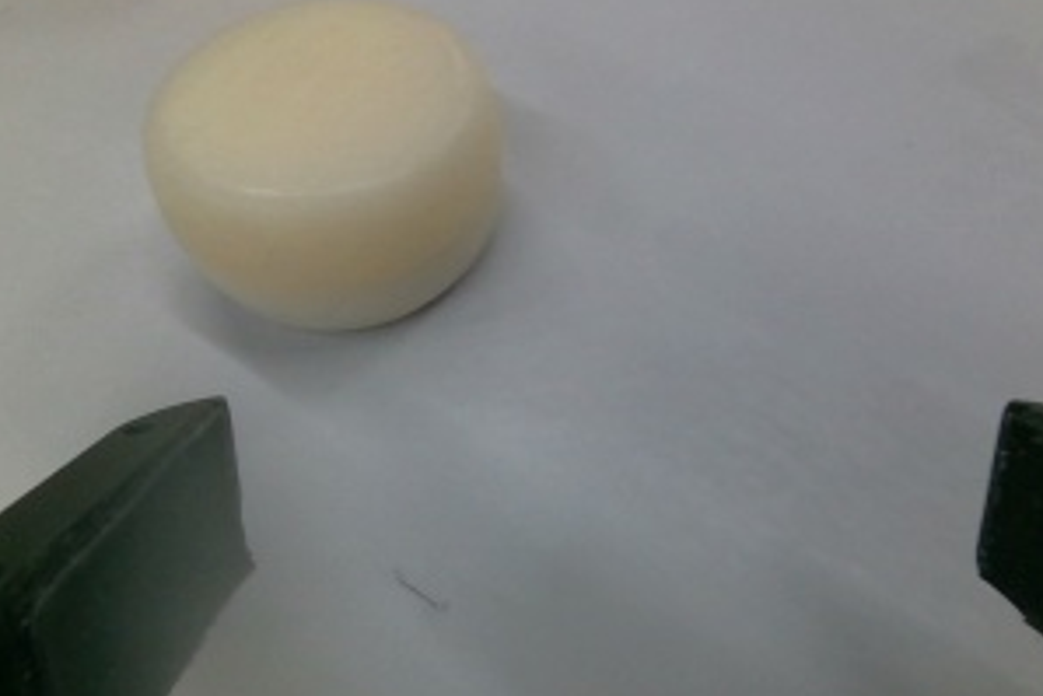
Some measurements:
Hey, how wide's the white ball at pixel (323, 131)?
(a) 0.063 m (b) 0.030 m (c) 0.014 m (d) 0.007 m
a
